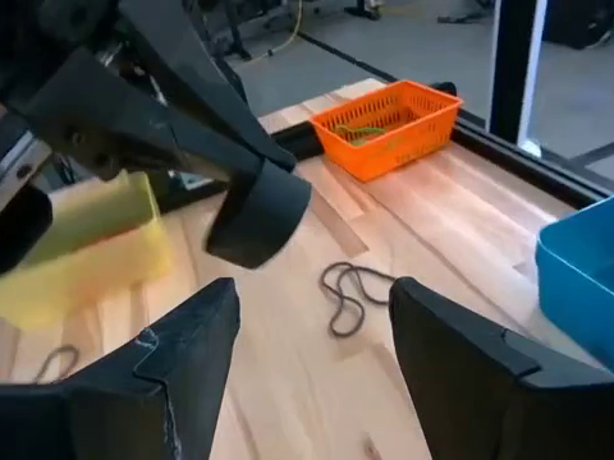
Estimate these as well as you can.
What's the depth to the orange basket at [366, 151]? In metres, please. 0.456 metres
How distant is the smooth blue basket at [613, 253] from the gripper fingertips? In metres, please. 0.330 metres
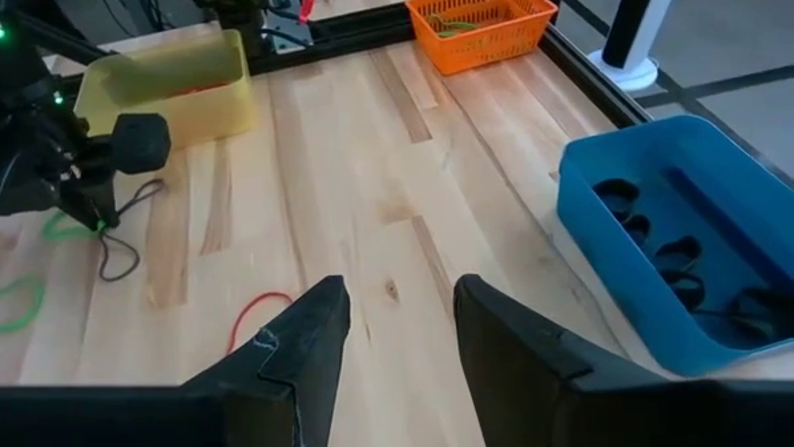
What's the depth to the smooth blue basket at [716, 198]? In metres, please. 0.352 metres
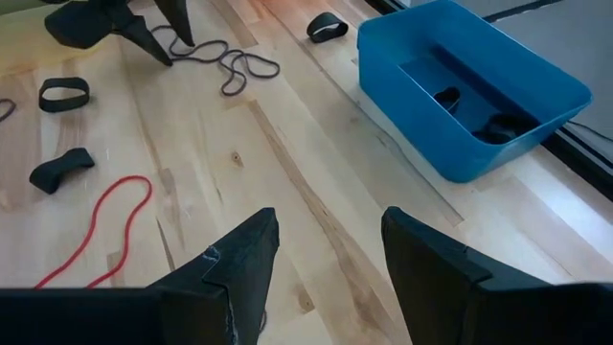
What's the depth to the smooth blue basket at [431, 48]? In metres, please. 0.378 metres
